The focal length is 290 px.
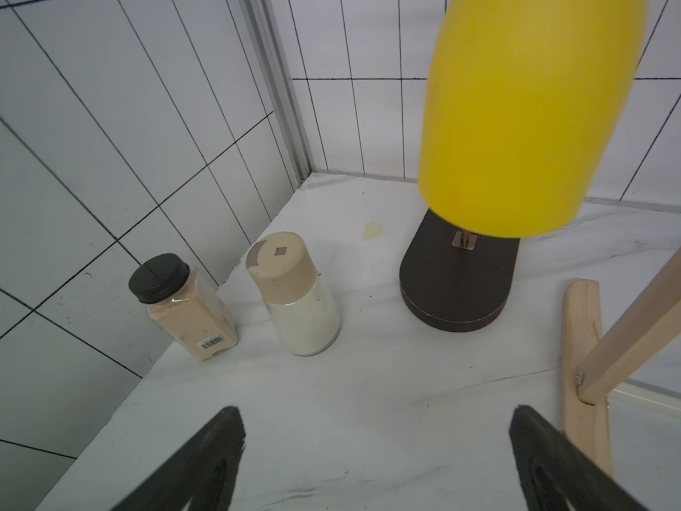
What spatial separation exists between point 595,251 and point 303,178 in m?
0.452

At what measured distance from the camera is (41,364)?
292 mm

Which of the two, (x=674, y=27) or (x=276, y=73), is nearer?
(x=674, y=27)

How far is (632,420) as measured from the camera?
7.64 inches

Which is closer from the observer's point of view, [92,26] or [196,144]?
[92,26]

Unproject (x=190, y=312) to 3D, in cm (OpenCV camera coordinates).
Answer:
(-13.0, 4.7, 26.6)

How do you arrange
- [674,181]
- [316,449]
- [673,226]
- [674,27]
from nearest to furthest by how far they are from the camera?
[316,449] → [674,27] → [673,226] → [674,181]

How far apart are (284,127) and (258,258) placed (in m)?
0.340

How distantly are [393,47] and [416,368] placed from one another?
0.375m

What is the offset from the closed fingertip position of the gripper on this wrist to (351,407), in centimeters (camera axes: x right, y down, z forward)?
(0.1, 7.1, 14.9)

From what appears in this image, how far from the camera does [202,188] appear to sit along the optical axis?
0.401 m

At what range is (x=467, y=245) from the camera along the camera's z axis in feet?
1.001

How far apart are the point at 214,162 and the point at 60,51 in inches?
6.31

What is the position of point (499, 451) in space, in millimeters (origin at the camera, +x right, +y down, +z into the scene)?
(46, 53, 78)

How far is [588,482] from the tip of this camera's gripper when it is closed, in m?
0.060

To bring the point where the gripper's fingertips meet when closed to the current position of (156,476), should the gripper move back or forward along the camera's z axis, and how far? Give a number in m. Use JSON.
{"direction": "back", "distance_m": 0.022}

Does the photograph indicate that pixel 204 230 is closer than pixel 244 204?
Yes

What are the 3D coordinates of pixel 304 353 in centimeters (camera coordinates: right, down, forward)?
(-3.2, 8.8, 27.8)

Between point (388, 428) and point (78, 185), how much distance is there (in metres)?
0.350

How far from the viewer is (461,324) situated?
0.845 feet

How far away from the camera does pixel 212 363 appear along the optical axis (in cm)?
29.7

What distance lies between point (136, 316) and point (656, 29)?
620 millimetres

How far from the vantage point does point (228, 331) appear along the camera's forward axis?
0.297 m

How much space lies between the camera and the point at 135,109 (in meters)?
0.325

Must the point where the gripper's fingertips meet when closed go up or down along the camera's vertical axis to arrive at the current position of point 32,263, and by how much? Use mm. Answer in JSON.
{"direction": "up", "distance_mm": 44}

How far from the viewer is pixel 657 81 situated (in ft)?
0.925

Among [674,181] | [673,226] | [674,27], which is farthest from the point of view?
[674,181]
